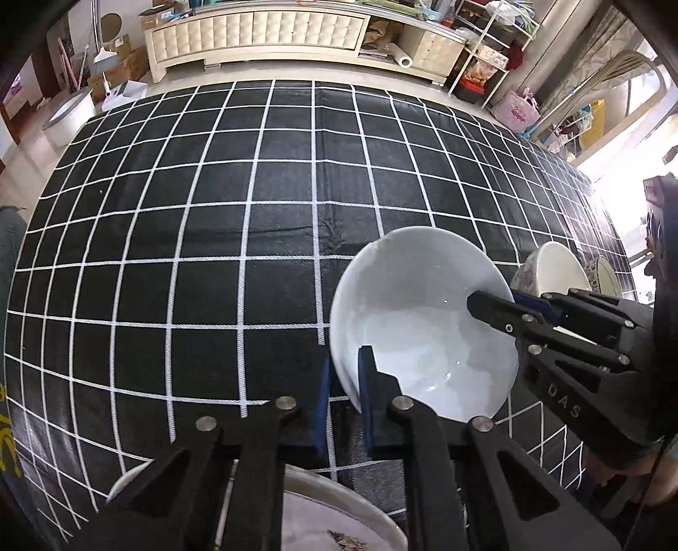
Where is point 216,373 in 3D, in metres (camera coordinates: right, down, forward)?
(-0.078, 0.055, 0.139)

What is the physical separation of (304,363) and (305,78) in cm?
133.8

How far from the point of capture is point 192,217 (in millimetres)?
169

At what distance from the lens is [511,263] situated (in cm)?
22.1

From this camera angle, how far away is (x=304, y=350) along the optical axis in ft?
0.512

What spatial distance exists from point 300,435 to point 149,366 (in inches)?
5.15

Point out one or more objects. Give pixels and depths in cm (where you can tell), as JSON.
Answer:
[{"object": "plain white bowl", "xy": [415, 339], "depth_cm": 15.7}, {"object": "black checked tablecloth", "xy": [254, 221], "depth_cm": 17.8}, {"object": "patterned plate", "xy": [331, 521]}, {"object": "flower-patterned bowl", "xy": [602, 271]}]

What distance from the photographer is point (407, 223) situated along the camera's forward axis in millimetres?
207

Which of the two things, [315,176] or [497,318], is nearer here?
[497,318]

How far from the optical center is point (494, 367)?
0.130 meters

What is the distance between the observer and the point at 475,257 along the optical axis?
0.143m

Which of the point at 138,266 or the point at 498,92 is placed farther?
the point at 498,92

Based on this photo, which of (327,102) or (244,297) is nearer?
(244,297)

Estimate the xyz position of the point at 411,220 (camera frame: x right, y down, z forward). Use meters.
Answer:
(0.057, -0.053, 0.208)

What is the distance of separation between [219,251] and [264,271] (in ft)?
0.120

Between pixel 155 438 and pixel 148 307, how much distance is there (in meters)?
0.090

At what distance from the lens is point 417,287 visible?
0.157 meters

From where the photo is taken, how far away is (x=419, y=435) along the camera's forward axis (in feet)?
0.196
